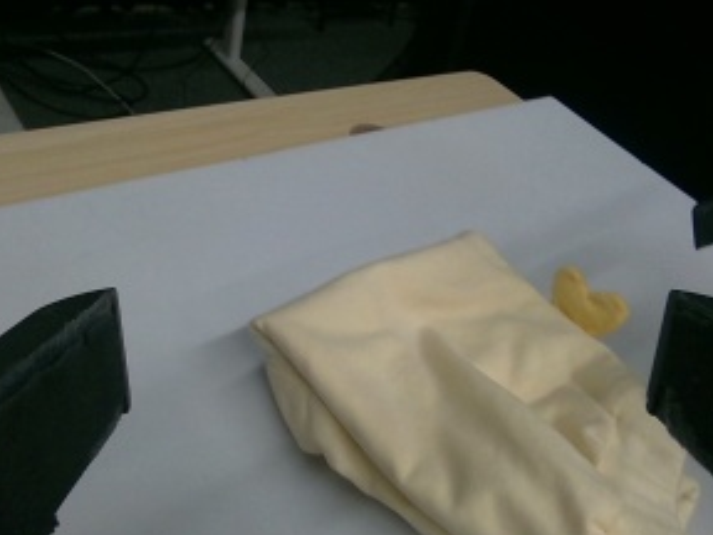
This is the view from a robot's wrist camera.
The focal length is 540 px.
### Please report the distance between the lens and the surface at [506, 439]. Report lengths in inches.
Its depth is about 8.5 inches.

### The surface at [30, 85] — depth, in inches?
It's 56.9 inches away.

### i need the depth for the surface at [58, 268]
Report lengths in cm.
It's roughly 28.0 centimeters from the lens.

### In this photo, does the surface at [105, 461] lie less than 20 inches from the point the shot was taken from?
Yes

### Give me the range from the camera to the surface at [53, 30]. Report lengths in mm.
That's 1647 millimeters.

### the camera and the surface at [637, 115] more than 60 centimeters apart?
Yes

